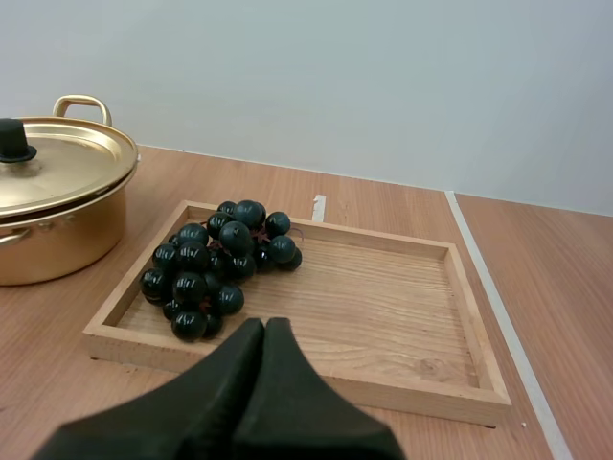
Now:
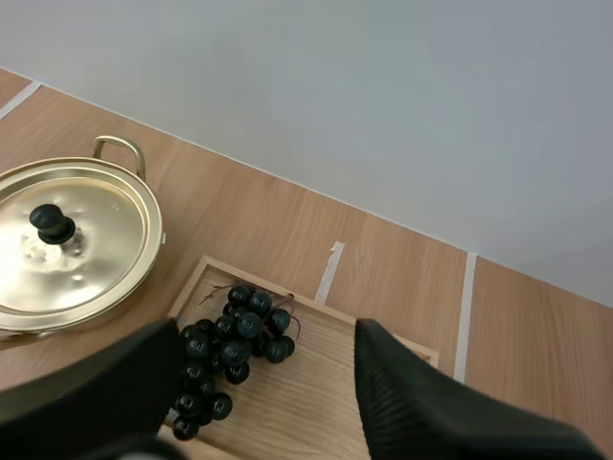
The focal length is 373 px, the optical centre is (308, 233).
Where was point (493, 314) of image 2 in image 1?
[491, 227]
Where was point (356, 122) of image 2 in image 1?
[310, 65]
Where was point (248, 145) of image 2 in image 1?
[212, 130]
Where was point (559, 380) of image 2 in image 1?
[582, 265]
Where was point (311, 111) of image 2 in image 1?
[268, 67]
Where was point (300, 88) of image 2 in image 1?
[255, 44]
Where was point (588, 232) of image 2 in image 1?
[539, 123]
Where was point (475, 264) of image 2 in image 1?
[455, 198]
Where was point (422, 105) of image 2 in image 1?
[364, 28]
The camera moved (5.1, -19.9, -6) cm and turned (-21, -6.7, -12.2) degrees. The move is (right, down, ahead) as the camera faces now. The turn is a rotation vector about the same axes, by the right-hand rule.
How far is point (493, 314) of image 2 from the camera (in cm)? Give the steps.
In image 1: (491, 227)
Lens distortion: small
Without the rotation = (491, 227) rotated by (21, 6.7, 12.2) degrees = (574, 129)
Disparity in y = 129 - 314 = -185 px
Pixels from centre = 129 - 233 = -104 px
Depth = (focal length * move down - pixels from centre * move ahead) / disparity = (373 * (-19.9) - (-104) * (-6)) / (-185) = (-7422.7 - 624) / (-185) = -8046.7 / (-185) = 43.5 cm
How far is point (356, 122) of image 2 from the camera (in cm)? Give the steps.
In image 1: (310, 65)
Lens distortion: small
Without the rotation = (310, 65) rotated by (21, 6.7, 12.2) degrees = (426, -135)
Disparity in y = -135 - 122 = -257 px
Pixels from centre = -135 - 233 = -368 px
Depth = (focal length * move down - pixels from centre * move ahead) / disparity = (373 * (-19.9) - (-368) * (-6)) / (-257) = (-7422.7 - 2208) / (-257) = -9630.7 / (-257) = 37.5 cm
